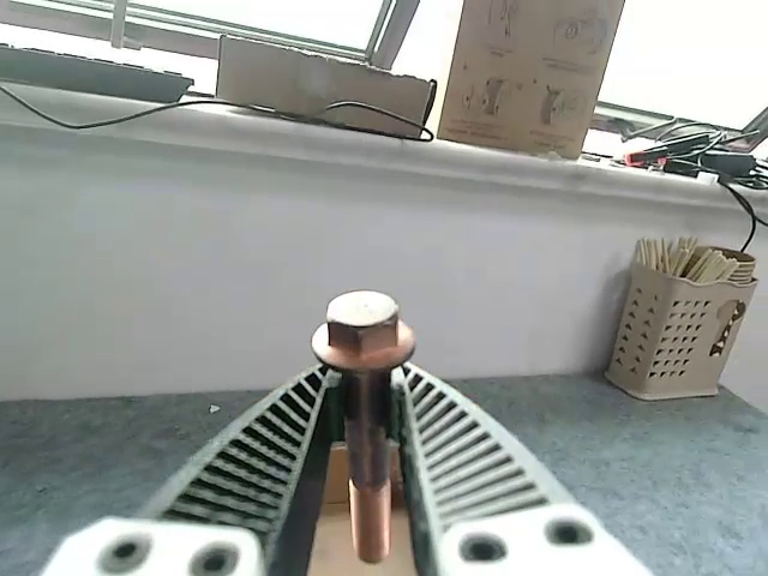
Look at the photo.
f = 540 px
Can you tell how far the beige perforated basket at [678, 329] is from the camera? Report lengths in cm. 65.2 centimeters.
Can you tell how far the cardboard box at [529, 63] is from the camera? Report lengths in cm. 57.6 centimeters.
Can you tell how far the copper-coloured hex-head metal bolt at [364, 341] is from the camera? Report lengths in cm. 11.1 centimeters.
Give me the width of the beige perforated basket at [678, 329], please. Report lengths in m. 0.145 meters.
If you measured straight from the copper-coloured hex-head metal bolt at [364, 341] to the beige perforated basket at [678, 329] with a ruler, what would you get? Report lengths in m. 0.650 meters.
